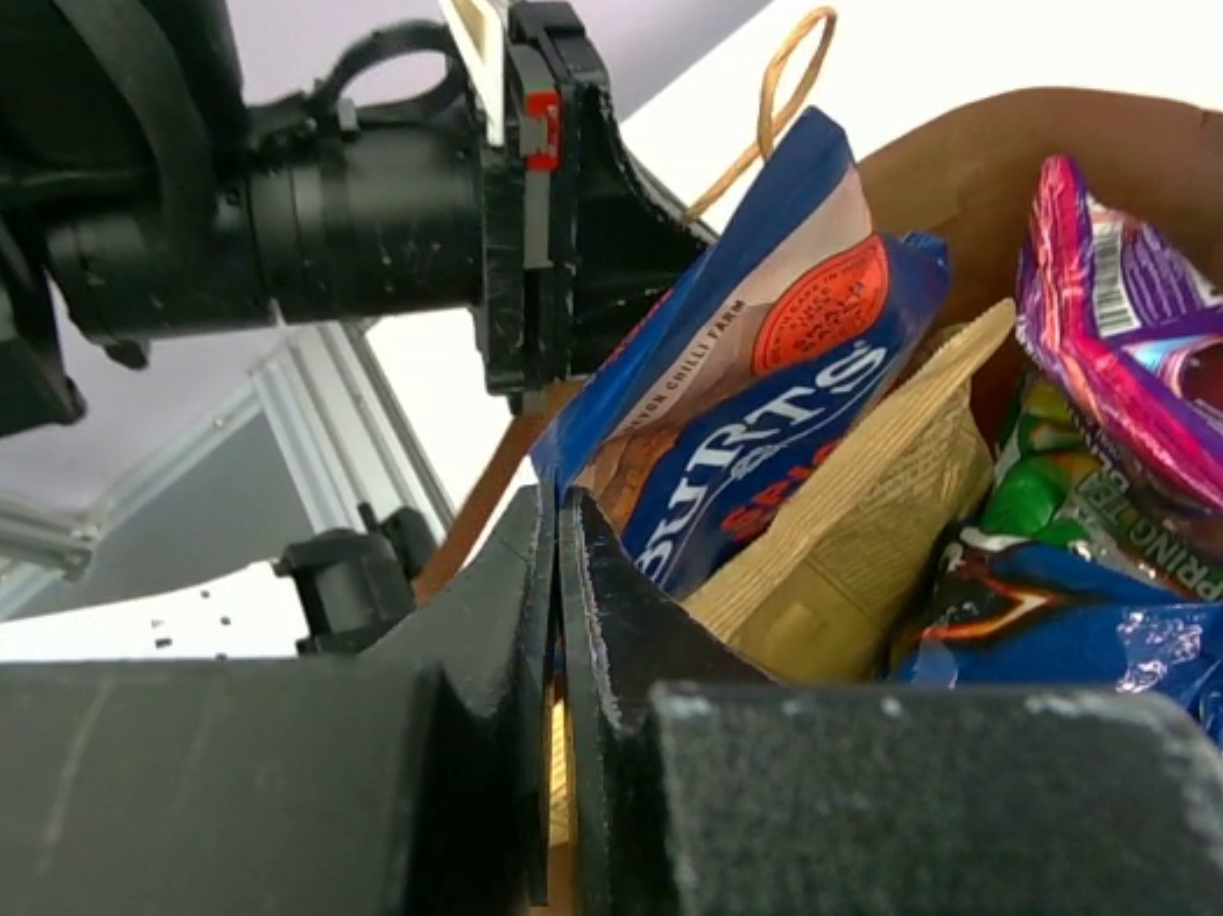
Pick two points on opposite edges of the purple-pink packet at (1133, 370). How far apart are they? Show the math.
Real size: about 5.3 cm
Edge pixels: (1090, 414), (1215, 289)
Size in pixels = sqrt((1215 - 1090)^2 + (414 - 289)^2) = 177 px
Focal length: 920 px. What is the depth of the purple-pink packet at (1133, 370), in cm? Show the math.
Distance from the camera = focal length * real size / size in pixels = 920 * 5.3 / 177 = 27.5 cm
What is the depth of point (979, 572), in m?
0.273
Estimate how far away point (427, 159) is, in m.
0.233
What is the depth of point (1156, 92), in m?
0.530
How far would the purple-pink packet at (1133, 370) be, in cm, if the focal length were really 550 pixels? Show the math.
Distance from the camera = focal length * real size / size in pixels = 550 * 5.3 / 177 = 16.5 cm
